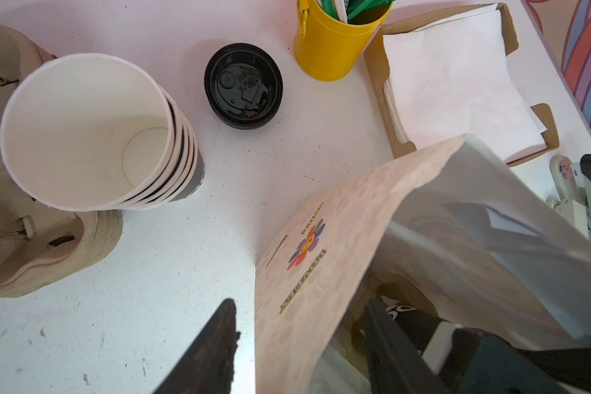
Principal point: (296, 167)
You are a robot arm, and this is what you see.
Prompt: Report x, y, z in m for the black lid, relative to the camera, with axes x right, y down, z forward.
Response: (-0.068, -0.102, 0.330)

